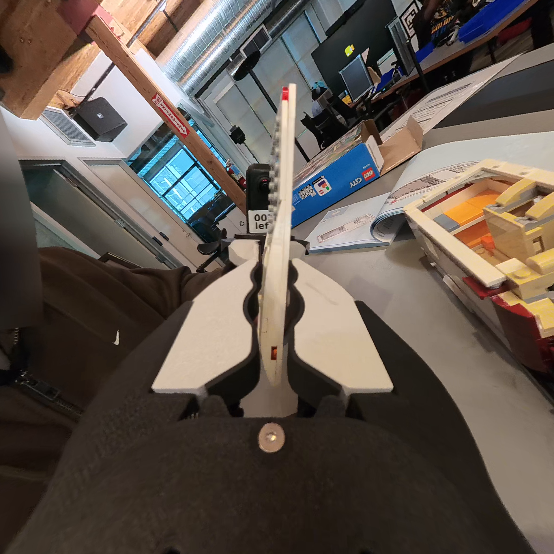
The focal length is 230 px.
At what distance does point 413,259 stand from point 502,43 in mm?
5098

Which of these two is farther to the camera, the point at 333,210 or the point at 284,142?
the point at 333,210

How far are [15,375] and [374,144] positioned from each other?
600 millimetres

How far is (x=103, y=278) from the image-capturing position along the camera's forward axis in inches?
13.85

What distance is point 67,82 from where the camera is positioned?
119.56 inches

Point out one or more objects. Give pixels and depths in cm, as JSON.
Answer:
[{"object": "worktop", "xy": [374, 299], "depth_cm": 23.8}, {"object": "part-built cream model", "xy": [479, 228], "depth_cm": 17.3}, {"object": "white plate assembly", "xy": [283, 168], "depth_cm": 11.5}]

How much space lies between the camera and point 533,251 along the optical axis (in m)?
0.127

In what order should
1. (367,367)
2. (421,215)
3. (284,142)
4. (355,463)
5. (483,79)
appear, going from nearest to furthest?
1. (355,463)
2. (367,367)
3. (284,142)
4. (421,215)
5. (483,79)

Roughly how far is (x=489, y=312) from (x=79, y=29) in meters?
3.633

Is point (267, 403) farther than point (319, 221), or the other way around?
point (319, 221)

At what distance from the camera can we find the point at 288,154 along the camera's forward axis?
0.116 metres

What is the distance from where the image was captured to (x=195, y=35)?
3.411 meters

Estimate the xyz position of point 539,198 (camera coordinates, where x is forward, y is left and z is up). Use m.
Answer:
(0.134, -0.151, 0.045)

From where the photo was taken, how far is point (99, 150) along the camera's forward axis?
3.267 metres

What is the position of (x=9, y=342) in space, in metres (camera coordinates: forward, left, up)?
(0.224, 0.258, -0.063)

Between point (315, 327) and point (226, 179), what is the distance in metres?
3.087

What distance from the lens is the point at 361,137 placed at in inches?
17.71

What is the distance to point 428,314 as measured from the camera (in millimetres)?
190
